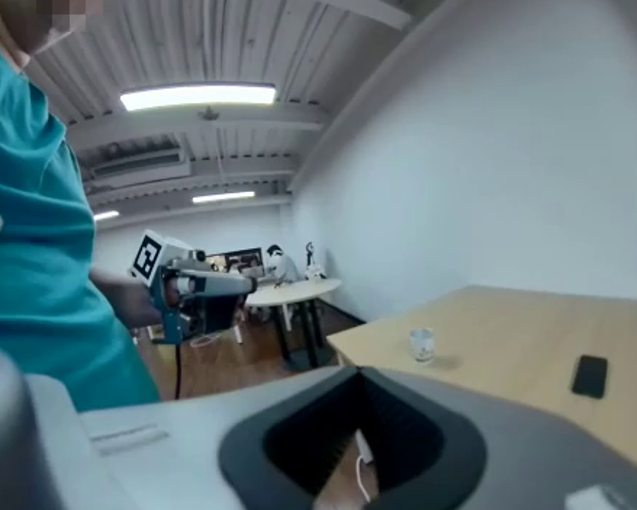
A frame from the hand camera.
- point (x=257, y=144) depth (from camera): 3.62 metres
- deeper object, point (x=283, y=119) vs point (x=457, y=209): Point (x=283, y=119)
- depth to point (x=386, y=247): 2.01 metres
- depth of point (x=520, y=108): 0.68 metres
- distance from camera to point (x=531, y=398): 0.25 metres
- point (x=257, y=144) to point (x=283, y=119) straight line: 1.37 metres
